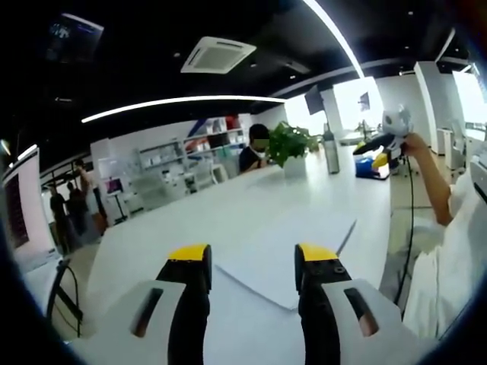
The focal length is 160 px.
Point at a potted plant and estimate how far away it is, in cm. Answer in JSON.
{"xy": [290, 144], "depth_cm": 86.5}
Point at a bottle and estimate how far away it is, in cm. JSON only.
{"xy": [329, 138], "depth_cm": 78.1}
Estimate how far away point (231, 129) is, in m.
6.232
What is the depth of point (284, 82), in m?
4.641
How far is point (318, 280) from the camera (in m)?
0.064
